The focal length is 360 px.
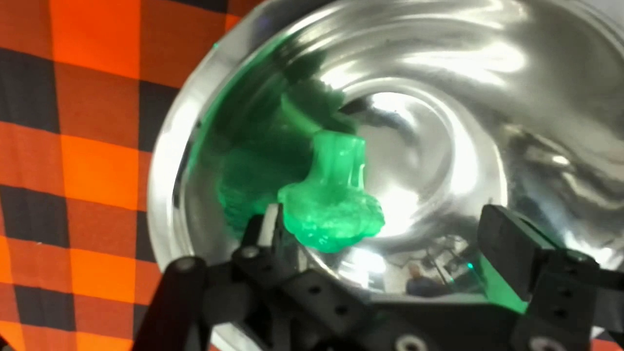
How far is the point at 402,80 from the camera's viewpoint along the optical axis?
163mm

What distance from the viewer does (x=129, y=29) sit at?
0.557 ft

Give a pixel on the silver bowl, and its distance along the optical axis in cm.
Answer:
[166,195], 12.7 cm

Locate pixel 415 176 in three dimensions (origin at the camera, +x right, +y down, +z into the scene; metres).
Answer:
(0.054, 0.000, 0.190)

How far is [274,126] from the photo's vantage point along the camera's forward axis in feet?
0.511

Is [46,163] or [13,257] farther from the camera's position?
[13,257]

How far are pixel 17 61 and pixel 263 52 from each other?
148mm

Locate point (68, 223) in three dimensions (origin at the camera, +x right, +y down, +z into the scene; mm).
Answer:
(-150, 29, 220)

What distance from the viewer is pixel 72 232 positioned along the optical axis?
0.731 feet

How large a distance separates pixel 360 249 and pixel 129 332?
19.2cm

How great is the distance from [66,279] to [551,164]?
0.292 m

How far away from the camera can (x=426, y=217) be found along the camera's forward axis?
196mm

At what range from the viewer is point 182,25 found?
0.169 meters

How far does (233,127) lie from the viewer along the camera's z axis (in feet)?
0.454

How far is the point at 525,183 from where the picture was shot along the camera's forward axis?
0.553ft

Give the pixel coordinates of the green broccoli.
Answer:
[333,195]

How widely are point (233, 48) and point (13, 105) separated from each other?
0.508 ft

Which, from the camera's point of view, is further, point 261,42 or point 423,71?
point 423,71

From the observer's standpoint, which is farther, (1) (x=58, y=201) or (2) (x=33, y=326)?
(2) (x=33, y=326)
